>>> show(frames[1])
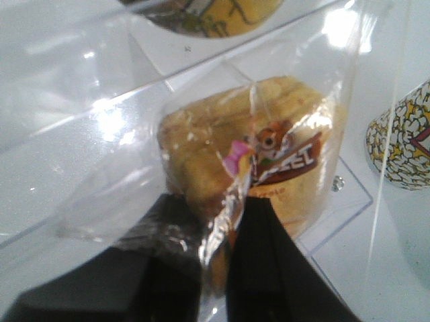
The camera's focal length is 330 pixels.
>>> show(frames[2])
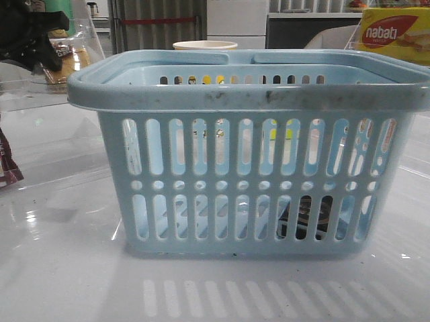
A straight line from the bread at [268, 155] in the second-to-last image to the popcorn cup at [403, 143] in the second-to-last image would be 23.6 centimeters long.
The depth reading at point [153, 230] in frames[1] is 8.8 centimeters.
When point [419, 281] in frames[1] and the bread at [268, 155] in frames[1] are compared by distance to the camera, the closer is the bread at [268, 155] in frames[1].
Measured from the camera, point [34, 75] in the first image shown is 29.0 centimeters away.
